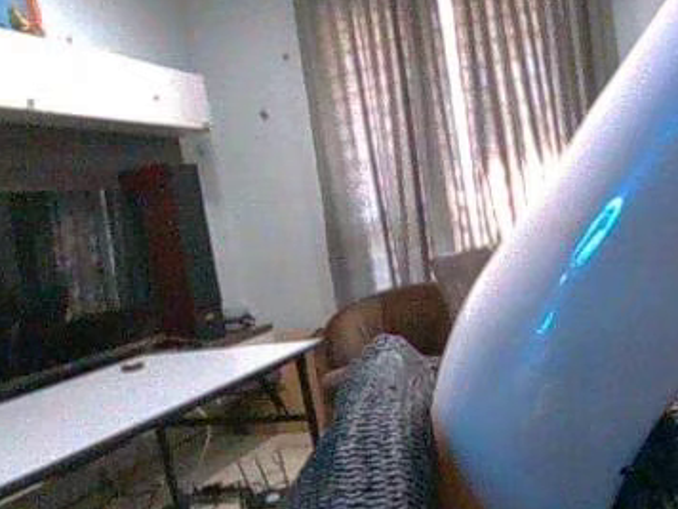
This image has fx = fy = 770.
What's the camera depth reading for the pale grip at (x=667, y=252)? Answer in cm. No need to be exact. Don't use digits.
Six centimetres
In three-dimensional space, how far apart are the pale grip at (x=667, y=252) and pixel (x=614, y=363)? Answer in cm. No need to be exact. Don't use digits.
One centimetre
What's the distance to pixel (x=547, y=279) from the camera position? Answer in cm. No need to be exact. Don't use digits.
Seven centimetres
What distance separates pixel (x=618, y=313) from the camera? Answer in cm. No need to be exact. Don't use digits.
Six centimetres
Report the depth value at pixel (x=558, y=258). Answer in cm. No need to be exact. Don't use digits.
Seven centimetres
Now find how far pixel (x=496, y=483) is from pixel (x=618, y=313). Answer in cm. No need to be exact. Don't use digits.
Two centimetres
